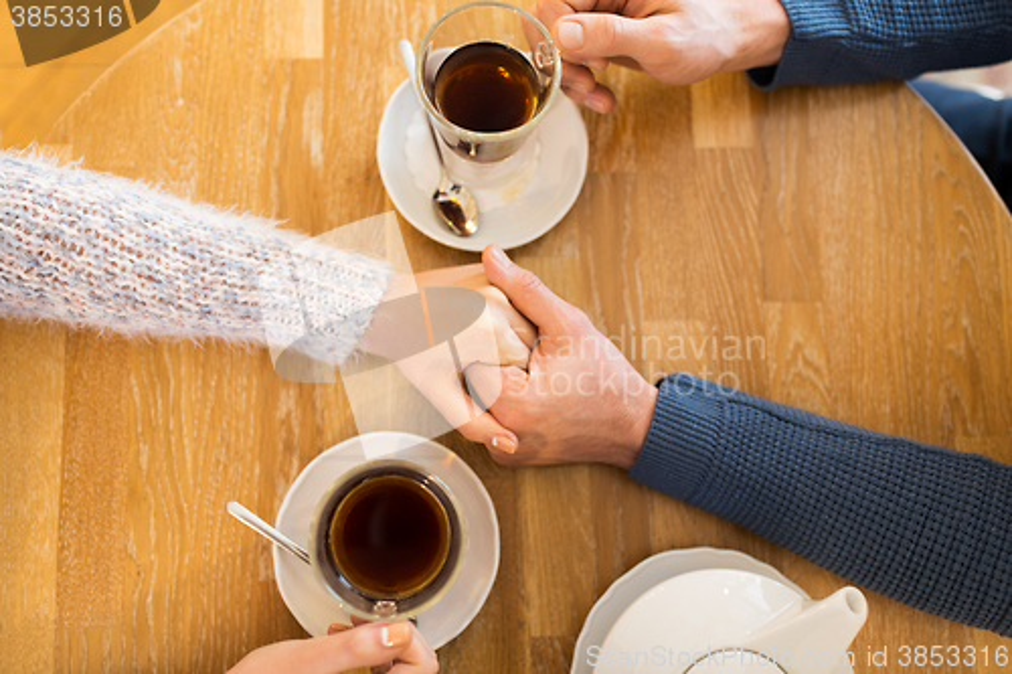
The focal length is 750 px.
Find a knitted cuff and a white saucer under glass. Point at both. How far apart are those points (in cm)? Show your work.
Knitted cuff: pixel (681, 436), depth ≈ 49.5 cm
White saucer under glass: pixel (442, 468), depth ≈ 48.9 cm
Offset across the image ≈ 15.7 cm
Depth offset = 49.5 - 48.9 = 0.6 cm
Total distance = √(offset across the image² + depth offset²) = √(15.7² + 0.6²) = 15.7 cm
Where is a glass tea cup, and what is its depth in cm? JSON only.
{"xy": [371, 587], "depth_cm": 45.0}
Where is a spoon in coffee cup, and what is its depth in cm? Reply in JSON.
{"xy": [448, 189], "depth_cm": 51.2}
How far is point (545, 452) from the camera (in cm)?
49.1
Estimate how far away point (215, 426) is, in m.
0.496
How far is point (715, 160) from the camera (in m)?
0.543
